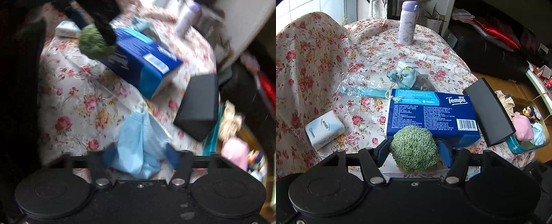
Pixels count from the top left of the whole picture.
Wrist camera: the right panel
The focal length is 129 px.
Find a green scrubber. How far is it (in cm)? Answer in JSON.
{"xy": [414, 148], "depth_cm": 12.9}
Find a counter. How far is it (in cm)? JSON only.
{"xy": [372, 51], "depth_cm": 39.3}
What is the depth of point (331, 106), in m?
0.248
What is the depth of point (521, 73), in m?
1.029
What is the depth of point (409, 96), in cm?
21.4
